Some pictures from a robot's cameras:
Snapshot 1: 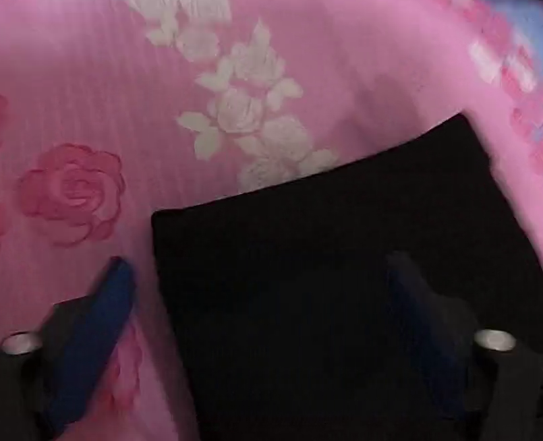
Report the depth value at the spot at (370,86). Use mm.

218

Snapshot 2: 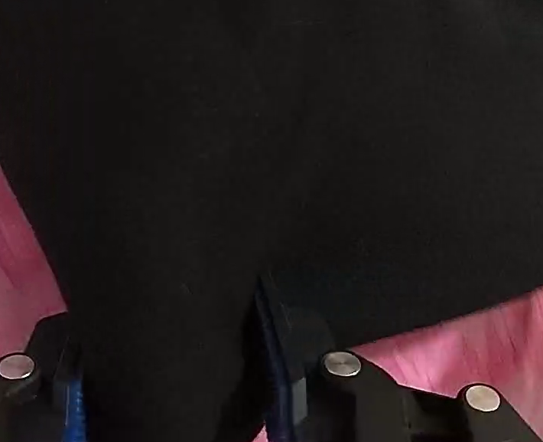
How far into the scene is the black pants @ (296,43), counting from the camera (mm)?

136

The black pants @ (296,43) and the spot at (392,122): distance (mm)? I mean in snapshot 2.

42

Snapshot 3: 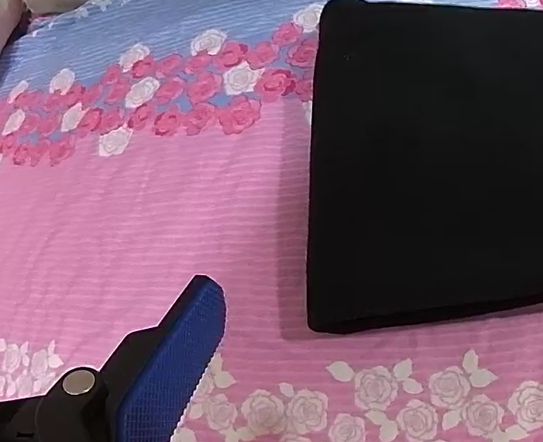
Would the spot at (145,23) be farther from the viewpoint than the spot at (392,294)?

Yes

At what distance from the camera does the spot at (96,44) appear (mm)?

507

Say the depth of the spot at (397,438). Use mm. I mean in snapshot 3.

221

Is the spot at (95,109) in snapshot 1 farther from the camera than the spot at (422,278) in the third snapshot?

No

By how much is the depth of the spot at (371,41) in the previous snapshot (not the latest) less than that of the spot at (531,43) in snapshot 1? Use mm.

197

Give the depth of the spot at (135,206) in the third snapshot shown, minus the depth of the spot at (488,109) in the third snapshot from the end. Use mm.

100

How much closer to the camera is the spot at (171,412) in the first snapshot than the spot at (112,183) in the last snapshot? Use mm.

260

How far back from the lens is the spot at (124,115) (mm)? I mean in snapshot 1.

155

